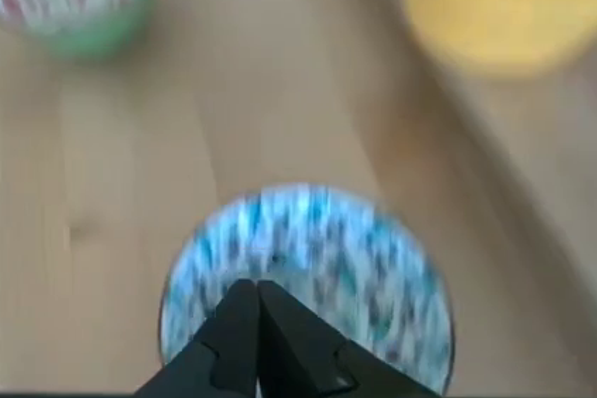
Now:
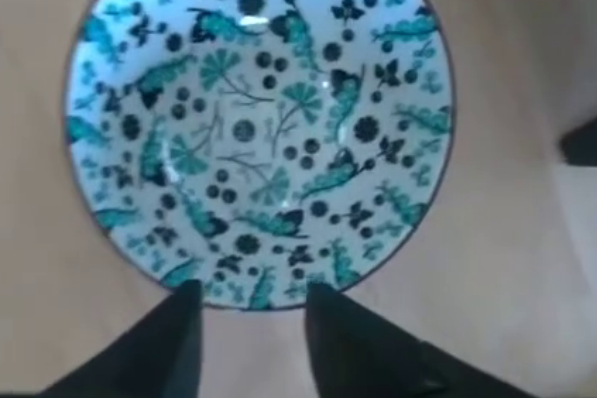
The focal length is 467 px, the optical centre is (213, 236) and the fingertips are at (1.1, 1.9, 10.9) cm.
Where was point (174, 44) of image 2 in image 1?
[254, 264]
